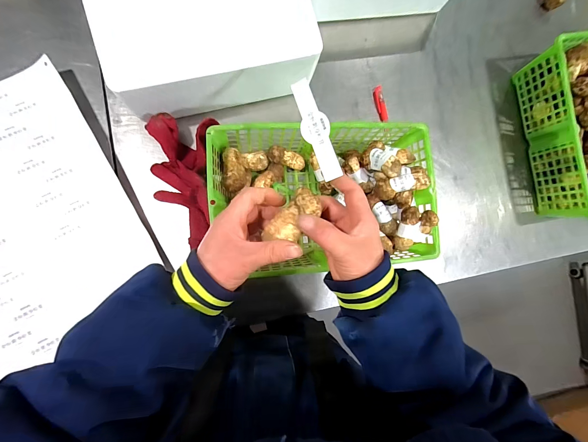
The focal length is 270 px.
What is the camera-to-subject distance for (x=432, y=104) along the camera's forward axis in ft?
1.788

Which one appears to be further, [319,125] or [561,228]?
[561,228]

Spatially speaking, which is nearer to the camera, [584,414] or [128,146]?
[128,146]

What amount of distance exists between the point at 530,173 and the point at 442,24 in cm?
35.3

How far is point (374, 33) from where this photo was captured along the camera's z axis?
1.752 ft

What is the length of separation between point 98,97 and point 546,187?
0.860m

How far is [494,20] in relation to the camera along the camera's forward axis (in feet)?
1.892

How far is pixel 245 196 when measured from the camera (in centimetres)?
28.1

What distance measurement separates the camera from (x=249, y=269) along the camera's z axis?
255mm

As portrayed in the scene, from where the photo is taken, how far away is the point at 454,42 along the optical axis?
21.95 inches

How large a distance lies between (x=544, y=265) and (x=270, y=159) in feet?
5.255

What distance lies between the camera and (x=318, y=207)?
271 millimetres

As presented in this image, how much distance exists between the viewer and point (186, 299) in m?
0.240

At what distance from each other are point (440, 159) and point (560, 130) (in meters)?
0.201

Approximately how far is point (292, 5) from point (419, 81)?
291 mm

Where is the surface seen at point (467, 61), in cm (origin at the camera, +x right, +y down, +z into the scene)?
(35.4, -32.3, 55.9)

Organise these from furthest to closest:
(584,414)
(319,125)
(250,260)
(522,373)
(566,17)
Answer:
(522,373)
(584,414)
(566,17)
(319,125)
(250,260)

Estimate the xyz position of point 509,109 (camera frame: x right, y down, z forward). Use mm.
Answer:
(449, -233, 572)

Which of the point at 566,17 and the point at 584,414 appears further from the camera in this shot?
the point at 584,414

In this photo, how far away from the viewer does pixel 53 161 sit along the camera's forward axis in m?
0.439

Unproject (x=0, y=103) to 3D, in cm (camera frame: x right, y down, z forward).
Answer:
(-45.6, -18.3, 42.7)

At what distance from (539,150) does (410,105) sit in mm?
274

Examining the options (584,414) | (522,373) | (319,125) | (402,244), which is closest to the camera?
(319,125)
